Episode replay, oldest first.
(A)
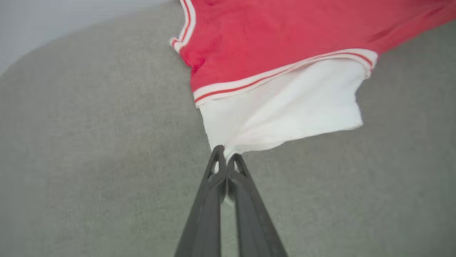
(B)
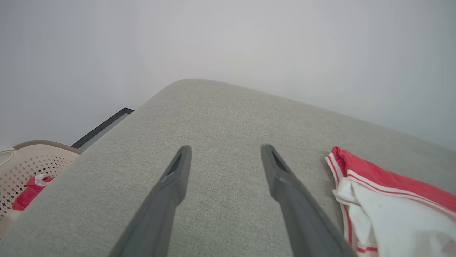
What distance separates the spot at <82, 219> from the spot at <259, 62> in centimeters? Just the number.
56.7
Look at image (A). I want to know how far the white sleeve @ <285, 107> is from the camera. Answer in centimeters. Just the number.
17.3
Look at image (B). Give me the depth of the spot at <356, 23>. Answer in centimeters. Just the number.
45.9
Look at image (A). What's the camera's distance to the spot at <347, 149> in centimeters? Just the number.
19.7
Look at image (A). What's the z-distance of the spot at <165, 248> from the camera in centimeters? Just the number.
17.1
